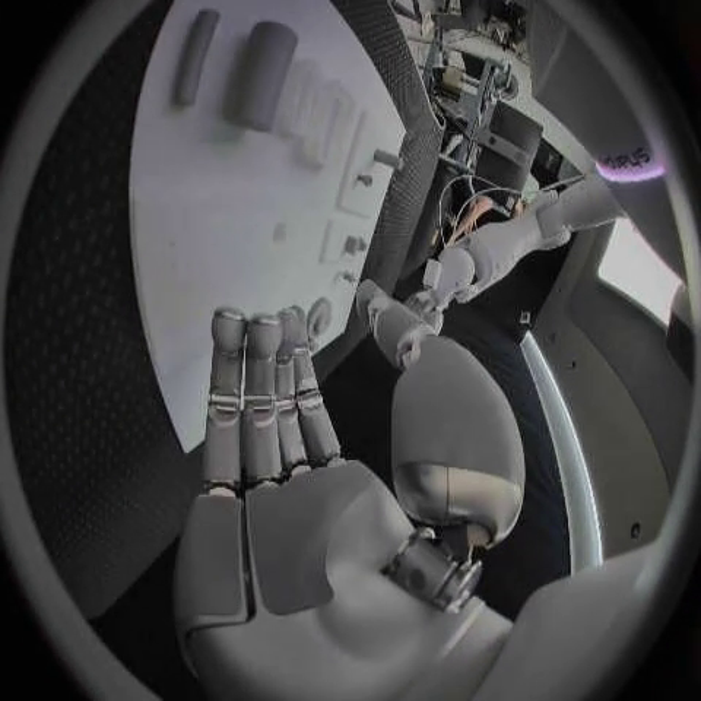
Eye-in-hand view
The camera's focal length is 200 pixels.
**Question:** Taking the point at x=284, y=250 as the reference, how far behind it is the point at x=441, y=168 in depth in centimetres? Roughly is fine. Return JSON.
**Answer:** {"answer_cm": 79}

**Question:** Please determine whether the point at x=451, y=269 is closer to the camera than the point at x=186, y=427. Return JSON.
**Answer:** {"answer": false}

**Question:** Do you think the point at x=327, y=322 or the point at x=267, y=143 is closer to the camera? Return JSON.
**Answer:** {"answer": "point at x=267, y=143"}

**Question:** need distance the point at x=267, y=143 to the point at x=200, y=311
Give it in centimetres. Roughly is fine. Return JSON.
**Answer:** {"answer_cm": 13}

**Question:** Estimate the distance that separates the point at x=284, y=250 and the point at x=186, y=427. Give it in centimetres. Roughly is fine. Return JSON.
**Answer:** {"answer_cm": 19}

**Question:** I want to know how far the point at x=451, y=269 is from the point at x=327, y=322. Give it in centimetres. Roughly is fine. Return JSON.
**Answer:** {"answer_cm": 27}

